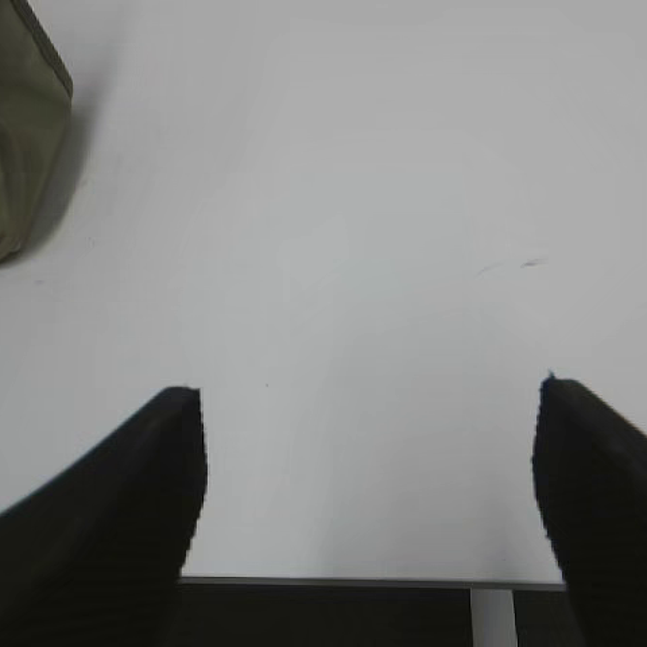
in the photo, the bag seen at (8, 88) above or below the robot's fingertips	Above.
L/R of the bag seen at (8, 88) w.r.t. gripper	Left.
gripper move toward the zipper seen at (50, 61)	Left 18.2 cm, up 3.8 cm, forward 31.9 cm.
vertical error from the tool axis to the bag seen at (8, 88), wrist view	Up 2.7 cm.
